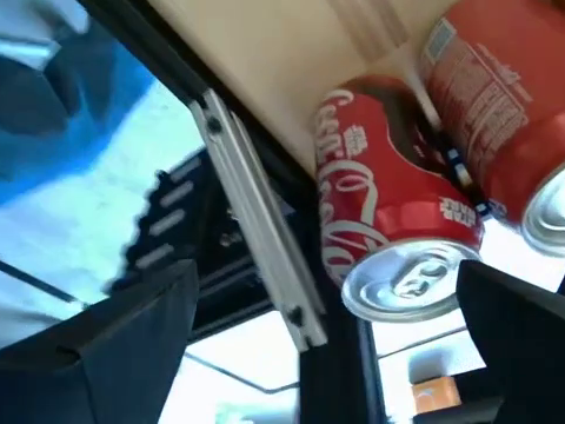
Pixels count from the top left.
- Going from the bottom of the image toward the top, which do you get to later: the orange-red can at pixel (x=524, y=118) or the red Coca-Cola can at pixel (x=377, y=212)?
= the orange-red can
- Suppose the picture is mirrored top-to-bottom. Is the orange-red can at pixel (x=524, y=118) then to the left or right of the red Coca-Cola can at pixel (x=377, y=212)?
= right
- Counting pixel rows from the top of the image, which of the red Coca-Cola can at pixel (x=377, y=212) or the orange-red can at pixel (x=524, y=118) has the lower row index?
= the orange-red can
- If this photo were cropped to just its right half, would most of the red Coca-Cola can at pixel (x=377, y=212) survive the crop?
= yes
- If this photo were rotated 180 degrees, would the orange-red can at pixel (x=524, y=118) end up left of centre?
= yes
